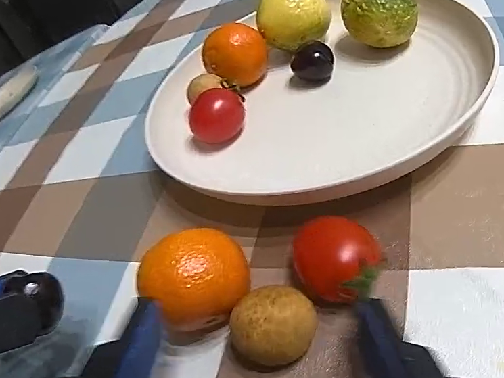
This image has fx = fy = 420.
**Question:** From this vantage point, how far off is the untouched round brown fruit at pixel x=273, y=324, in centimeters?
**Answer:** ~12.4 centimeters

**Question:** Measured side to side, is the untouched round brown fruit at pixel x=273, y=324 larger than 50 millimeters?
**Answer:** No

